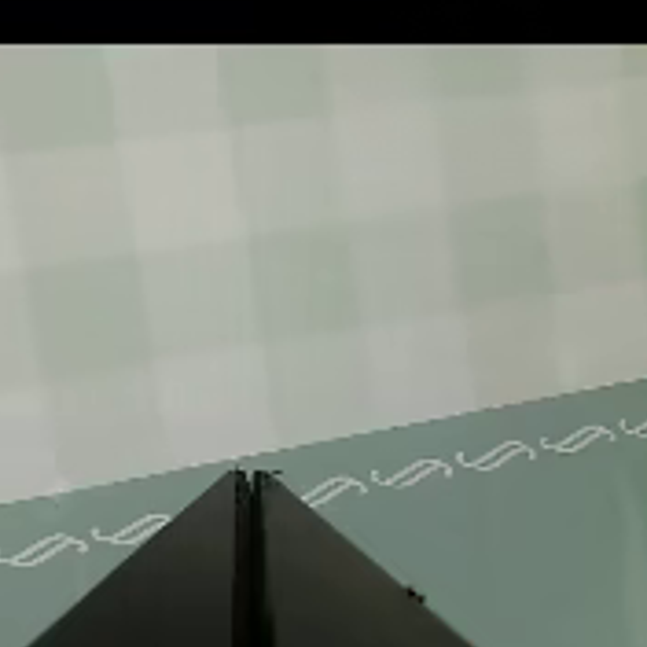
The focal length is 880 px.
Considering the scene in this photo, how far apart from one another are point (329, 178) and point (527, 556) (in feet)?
0.544

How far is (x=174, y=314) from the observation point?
0.308m

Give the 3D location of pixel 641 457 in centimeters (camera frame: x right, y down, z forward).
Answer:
(12.7, 5.4, 36.1)

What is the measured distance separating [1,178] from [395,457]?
17.2 cm

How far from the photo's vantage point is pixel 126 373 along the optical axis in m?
0.304

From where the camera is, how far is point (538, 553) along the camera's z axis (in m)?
0.349

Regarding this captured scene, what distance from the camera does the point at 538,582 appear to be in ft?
1.147

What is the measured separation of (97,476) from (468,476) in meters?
0.140

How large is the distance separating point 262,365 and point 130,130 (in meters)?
0.094

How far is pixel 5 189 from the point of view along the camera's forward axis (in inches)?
11.48

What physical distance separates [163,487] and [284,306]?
7.8cm

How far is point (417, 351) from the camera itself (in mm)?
333

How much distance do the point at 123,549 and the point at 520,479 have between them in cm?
15.4

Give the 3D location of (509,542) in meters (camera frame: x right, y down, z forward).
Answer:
(0.072, 0.085, 0.346)

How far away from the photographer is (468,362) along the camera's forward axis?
1.113ft

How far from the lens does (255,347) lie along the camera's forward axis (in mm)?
316

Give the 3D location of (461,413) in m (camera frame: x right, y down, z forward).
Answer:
(0.052, 0.034, 0.339)

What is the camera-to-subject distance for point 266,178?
0.316 metres
